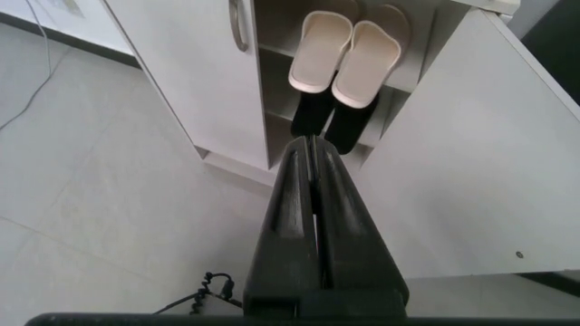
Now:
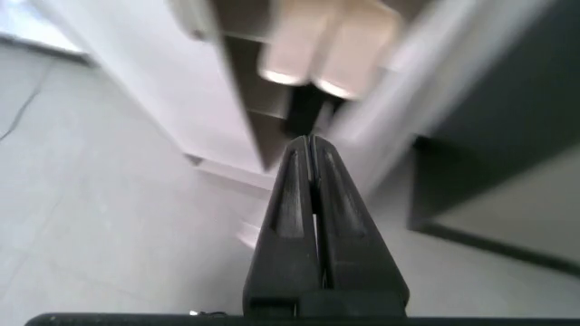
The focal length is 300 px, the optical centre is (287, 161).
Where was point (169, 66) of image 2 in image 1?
[206, 68]
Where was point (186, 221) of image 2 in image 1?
[189, 210]
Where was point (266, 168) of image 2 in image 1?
[270, 166]
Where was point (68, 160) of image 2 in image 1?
[79, 145]
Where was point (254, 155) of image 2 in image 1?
[264, 151]
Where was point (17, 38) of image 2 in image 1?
[37, 26]
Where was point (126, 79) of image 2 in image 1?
[161, 75]
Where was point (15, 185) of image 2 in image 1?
[25, 165]
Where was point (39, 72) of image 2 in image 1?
[55, 60]
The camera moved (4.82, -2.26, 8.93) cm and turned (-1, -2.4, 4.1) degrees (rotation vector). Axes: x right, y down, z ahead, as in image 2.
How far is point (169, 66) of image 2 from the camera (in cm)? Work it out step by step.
Match in image 1: (206, 68)
Lens distortion: small
Corrected for the turn = (206, 68) rotated by (1, 2.4, -4.1) degrees = (212, 69)
Parallax in x = 212 − 169 = 43 px
Pixels from centre = 212 − 287 = -75 px
Depth = (focal length × move right − pixels from centre × move ahead) / parallax = (300 × 4.82 − (-75) × 8.93) / 43 = (1446 − (-669.75)) / 43 = 2115.75 / 43 = 49.2 cm
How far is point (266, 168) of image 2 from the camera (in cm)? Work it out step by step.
Match in image 1: (270, 166)
Lens distortion: small
Corrected for the turn = (270, 166) rotated by (1, 2.4, -4.1) degrees = (283, 162)
Parallax in x = 283 − 266 = 17 px
Pixels from centre = 283 − 287 = -4 px
Depth = (focal length × move right − pixels from centre × move ahead) / parallax = (300 × 4.82 − (-4) × 8.93) / 17 = (1446 − (-35.72)) / 17 = 1481.72 / 17 = 87.2 cm
